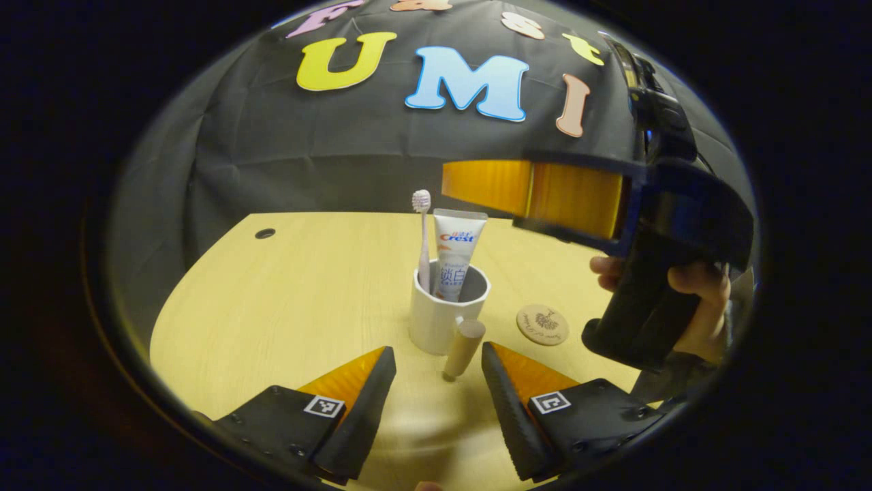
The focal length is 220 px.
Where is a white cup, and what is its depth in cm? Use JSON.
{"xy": [437, 312], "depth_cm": 22.4}
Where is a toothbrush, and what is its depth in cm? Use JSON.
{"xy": [422, 195], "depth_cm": 23.4}
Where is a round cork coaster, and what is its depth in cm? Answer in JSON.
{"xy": [543, 324], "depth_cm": 33.7}
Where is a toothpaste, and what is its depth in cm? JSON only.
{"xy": [458, 224], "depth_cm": 22.4}
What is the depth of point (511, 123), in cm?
59.5
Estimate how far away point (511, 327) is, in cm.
33.0
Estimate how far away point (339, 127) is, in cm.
51.8
